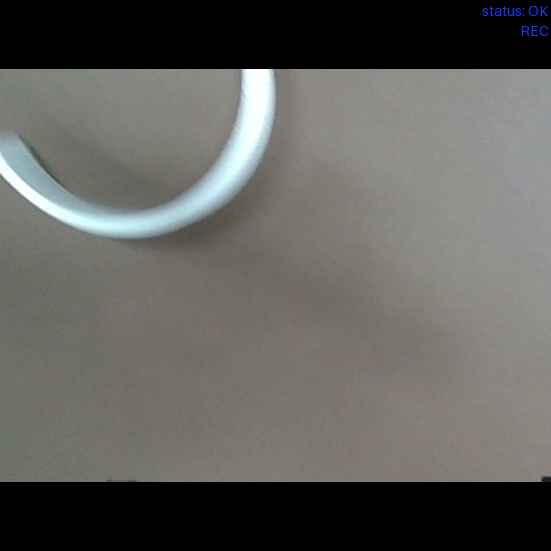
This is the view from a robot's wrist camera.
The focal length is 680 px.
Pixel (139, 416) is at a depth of 0.430 meters.
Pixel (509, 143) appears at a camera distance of 0.350 meters.
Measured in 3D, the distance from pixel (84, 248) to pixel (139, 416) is 0.106 meters.
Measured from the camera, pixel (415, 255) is 0.374 meters away.
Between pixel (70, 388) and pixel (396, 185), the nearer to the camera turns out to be pixel (396, 185).
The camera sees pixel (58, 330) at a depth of 0.430 meters.
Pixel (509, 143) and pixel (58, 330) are 0.284 meters apart.
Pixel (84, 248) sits 0.415 meters from the camera.
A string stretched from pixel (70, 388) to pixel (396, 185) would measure 0.231 meters.
